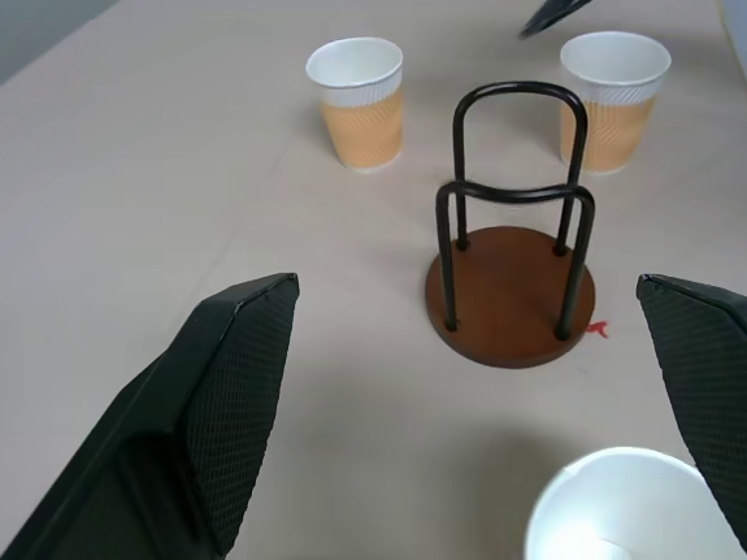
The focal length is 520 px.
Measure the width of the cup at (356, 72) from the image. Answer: For the cup at (356, 72), the width is 0.063 meters.
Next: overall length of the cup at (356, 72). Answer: Lengthwise, the cup at (356, 72) comes in at around 0.105 meters.
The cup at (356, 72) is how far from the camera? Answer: The camera depth at the cup at (356, 72) is 0.417 meters.
